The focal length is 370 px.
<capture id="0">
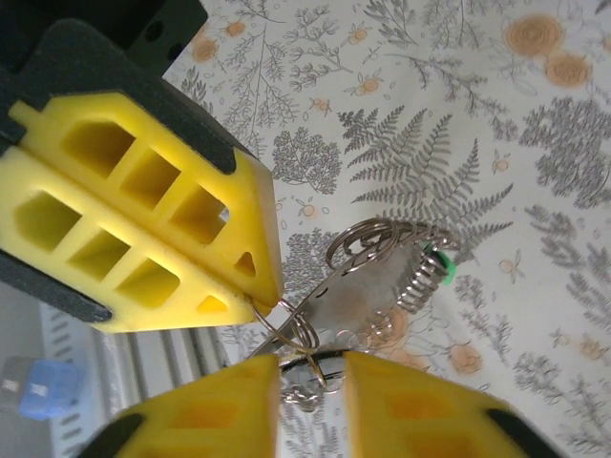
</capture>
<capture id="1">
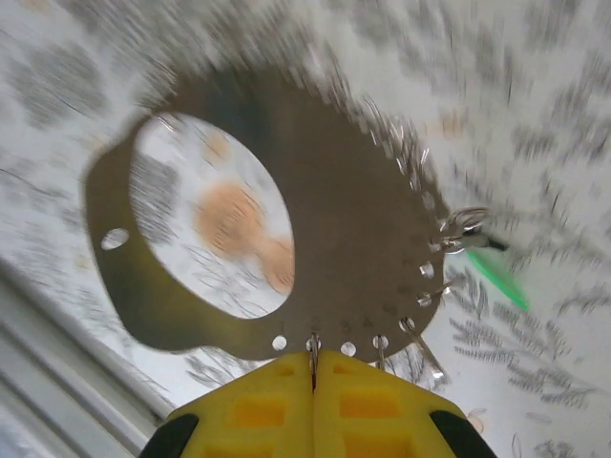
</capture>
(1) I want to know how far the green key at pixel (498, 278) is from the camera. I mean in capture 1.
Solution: Estimated at 6.9 inches.
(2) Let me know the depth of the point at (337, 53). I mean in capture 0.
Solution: 13.2 inches from the camera.
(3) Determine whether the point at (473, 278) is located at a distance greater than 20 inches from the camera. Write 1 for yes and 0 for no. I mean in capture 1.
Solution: 0
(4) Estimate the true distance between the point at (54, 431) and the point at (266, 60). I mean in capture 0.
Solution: Straight line: 14.4 inches.
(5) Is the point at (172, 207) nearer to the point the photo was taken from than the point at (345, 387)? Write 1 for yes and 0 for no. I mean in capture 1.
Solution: 0
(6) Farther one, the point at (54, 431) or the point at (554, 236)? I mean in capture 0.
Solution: The point at (54, 431) lies farther out.
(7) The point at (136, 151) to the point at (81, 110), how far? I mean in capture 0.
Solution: That's roughly 0.5 inches.
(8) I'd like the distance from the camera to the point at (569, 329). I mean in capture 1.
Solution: I'd say 6.7 inches.
